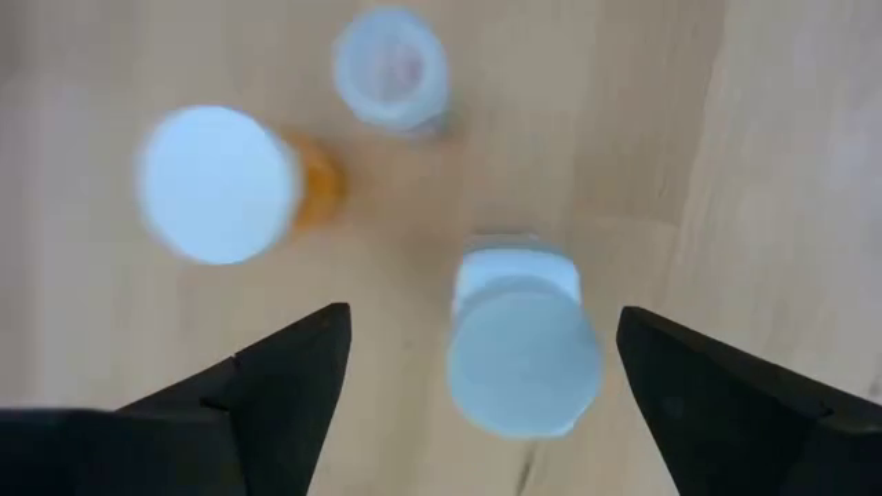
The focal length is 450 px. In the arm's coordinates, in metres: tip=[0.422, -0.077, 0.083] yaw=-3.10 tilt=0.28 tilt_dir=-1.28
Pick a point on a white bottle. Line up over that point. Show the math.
White bottle: pixel (525, 371)
Spot straight below the gripper: (486, 330)
Offset right in the image: about 0.010 m
Offset up in the image: about -0.009 m
Image right, in the arm's axes = (cos(yaw), sin(yaw)) = (cos(-3.10), sin(-3.10)) = (-0.999, -0.042)
Image up, in the arm's axes = (-sin(yaw), cos(yaw)) = (0.042, -0.999)
Move = offset right * image right + offset up * image up = 0.010 * (-0.999, -0.042) + (-0.009) * (0.042, -0.999) = (-0.010, 0.009) m
Target = tip + move = (0.422, -0.077) + (-0.010, 0.009) = (0.412, -0.068) m
Length of the move = sqrt((-0.010)^2 + 0.009^2) = 0.013 m
Lined up before the move (within 0.02 m)? 0.013 < 0.02, so yes
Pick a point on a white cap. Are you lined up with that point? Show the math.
White cap: pixel (218, 174)
Spot straight below the gripper: (486, 330)
Offset right in the image: about -0.075 m
Offset up in the image: about 0.041 m
Image right, in the arm's axes = (cos(yaw), sin(yaw)) = (cos(-3.10), sin(-3.10)) = (-0.999, -0.042)
Image up, in the arm's axes = (-sin(yaw), cos(yaw)) = (0.042, -0.999)
Move = offset right * image right + offset up * image up = -0.075 * (-0.999, -0.042) + 0.041 * (0.042, -0.999) = (0.077, -0.038) m
Target = tip + move = (0.422, -0.077) + (0.077, -0.038) = (0.499, -0.115) m
Length of the move = sqrt(0.077^2 + (-0.038)^2) = 0.086 m
Lined up (within 0.02 m)? 0.086 >= 0.02, so no
